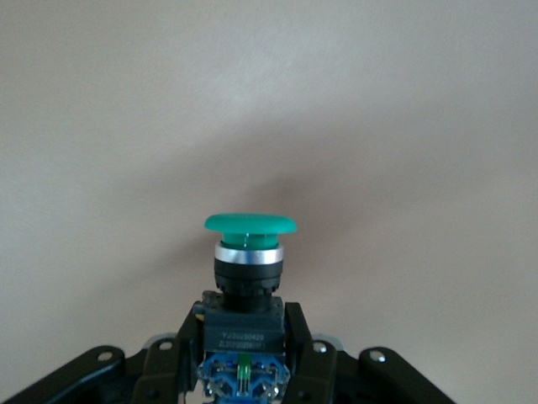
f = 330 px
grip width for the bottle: not visible
can see the green cap: yes
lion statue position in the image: no lion statue visible
